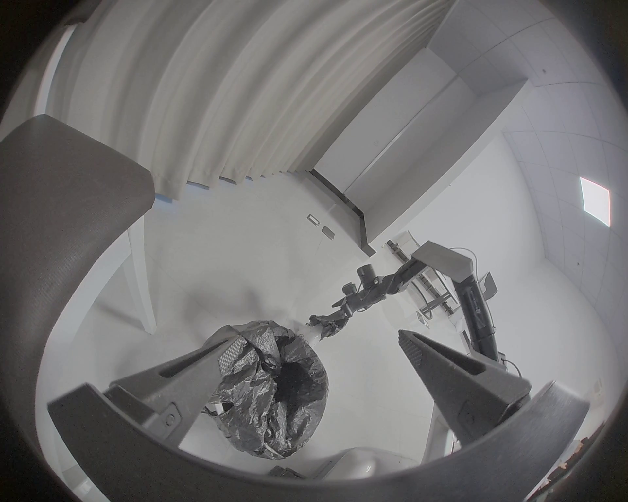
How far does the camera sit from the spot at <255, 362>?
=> The camera is separated from the spot at <255, 362> by 25.9 centimetres.
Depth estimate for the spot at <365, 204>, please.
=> The depth of the spot at <365, 204> is 264.9 centimetres.
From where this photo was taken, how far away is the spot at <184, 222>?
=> The camera sees the spot at <184, 222> at a depth of 60.0 centimetres.
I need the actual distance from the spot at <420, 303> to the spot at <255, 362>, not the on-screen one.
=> The estimated distance from the spot at <255, 362> to the spot at <420, 303> is 235.2 centimetres.
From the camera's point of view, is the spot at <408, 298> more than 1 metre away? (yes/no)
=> Yes.
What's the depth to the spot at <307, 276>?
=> The spot at <307, 276> is at a depth of 90.9 centimetres.
